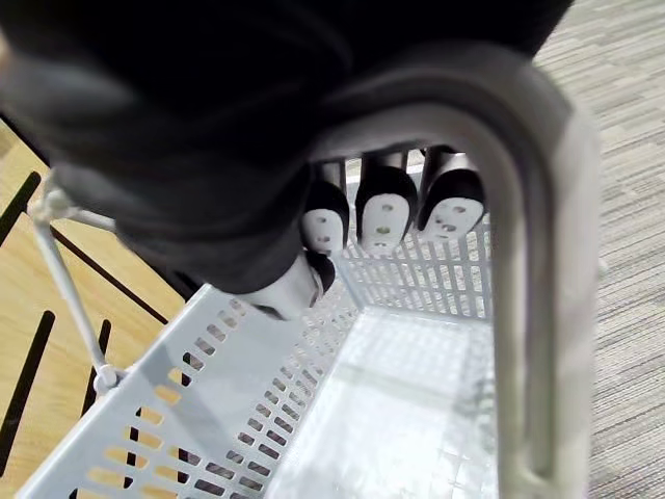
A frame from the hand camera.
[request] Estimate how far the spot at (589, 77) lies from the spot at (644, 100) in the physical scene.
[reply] 203 mm
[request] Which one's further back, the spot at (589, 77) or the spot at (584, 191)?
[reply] The spot at (589, 77)
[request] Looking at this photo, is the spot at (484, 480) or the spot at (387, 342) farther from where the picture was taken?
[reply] The spot at (387, 342)
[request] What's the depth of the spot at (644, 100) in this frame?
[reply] 849 mm
